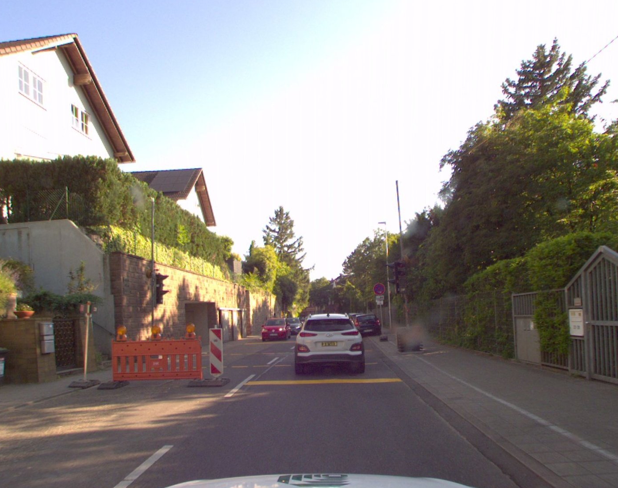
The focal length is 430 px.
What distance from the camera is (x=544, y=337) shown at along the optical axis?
358 inches

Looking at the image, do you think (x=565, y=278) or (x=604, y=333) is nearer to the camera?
(x=604, y=333)

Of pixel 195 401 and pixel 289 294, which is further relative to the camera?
pixel 289 294

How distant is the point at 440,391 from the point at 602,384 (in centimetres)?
269

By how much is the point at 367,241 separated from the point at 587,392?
51.8 metres

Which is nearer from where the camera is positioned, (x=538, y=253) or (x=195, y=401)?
(x=195, y=401)

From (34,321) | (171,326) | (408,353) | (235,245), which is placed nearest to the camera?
(34,321)

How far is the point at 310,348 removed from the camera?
10.2 meters

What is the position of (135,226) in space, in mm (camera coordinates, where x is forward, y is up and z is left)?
(18579, 659, 7406)

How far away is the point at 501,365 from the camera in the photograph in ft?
33.3

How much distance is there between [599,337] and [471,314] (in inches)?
274

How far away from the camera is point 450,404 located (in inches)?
252

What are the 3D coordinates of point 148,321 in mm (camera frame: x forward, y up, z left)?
(16527, -2990, 6285)

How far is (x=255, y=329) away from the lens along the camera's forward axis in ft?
118

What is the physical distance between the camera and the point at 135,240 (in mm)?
18033

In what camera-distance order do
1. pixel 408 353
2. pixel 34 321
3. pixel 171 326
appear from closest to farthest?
pixel 34 321 → pixel 408 353 → pixel 171 326

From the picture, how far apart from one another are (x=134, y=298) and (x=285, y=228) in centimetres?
6415

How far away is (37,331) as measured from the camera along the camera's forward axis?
10.5 m

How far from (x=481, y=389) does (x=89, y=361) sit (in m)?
10.8

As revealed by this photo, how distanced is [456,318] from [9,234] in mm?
16584

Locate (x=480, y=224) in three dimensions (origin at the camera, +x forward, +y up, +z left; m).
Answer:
(16.22, 0.65, -6.35)

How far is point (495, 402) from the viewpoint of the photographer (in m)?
6.31

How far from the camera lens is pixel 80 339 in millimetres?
12223
